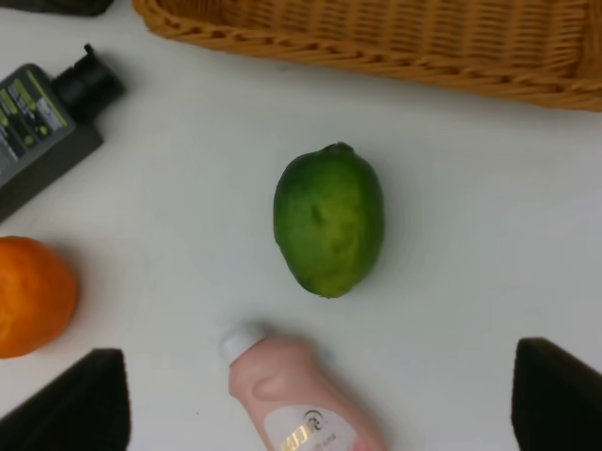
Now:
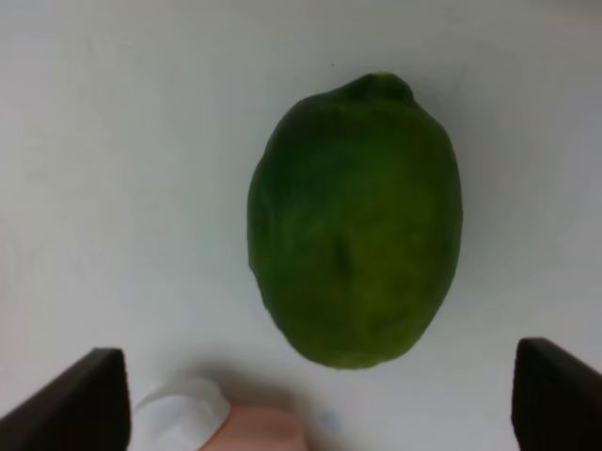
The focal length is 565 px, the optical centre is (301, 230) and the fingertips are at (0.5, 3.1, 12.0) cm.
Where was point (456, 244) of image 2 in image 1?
[379, 218]
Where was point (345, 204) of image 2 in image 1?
[315, 186]
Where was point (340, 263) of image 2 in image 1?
[314, 214]
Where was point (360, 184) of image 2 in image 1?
[323, 178]
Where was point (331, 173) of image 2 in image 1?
[308, 173]
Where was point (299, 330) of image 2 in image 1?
[299, 261]
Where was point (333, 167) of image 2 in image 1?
[309, 170]
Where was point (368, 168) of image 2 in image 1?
[326, 171]
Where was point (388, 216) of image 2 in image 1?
[336, 192]
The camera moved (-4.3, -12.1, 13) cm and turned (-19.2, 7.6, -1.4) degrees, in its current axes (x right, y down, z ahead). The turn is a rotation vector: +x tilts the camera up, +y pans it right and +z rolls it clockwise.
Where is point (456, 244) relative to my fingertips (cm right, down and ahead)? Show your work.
Match in image 1: (379, 218)
Lens distortion: small
Corrected for the turn = (379, 218) rotated by (19.2, -7.6, 1.4) degrees = (308, 22)
Parallax in y = 22 - 244 = -222 px
Pixels from centre = 22 - 230 = -208 px
Depth = (focal length × move down - pixels from centre × move ahead) / parallax = (565 × (-12.1) - (-208) × 13) / (-222) = (-6836.5 - (-2704)) / (-222) = -4132.5 / (-222) = 18.6 cm
Right of the camera = (x - centre x) × depth / focal length = (456 - 301) × 18.6 / 565 = 5.1 cm
Down from the camera = (y - centre y) × depth / focal length = (244 - 230) × 18.6 / 565 = 0.5 cm
Offset = (right, down, depth) - fingertips = (5.1, 0.5, 18.6) - (0.5, 3.1, 12.0) = (4.6, -2.6, 6.6) cm
Between the fingers? no
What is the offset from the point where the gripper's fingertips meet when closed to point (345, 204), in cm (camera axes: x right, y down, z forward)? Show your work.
Match in image 1: (315, 186)
Lens distortion: small
Corrected for the turn = (315, 186) rotated by (19.2, -7.6, 1.4) degrees = (241, -19)
Parallax in y = -19 - 204 = -223 px
Pixels from centre = -19 - 230 = -249 px
Depth = (focal length × move down - pixels from centre × move ahead) / parallax = (565 × (-12.1) - (-249) × 13) / (-223) = (-6836.5 - (-3237)) / (-223) = -3599.5 / (-223) = 16.1 cm
Right of the camera = (x - centre x) × depth / focal length = (345 - 301) × 16.1 / 565 = 1.3 cm
Down from the camera = (y - centre y) × depth / focal length = (204 - 230) × 16.1 / 565 = -0.7 cm
Offset = (right, down, depth) - fingertips = (1.3, -0.7, 16.1) - (0.5, 3.1, 12.0) = (0.8, -3.8, 4.1) cm
Between the fingers? no
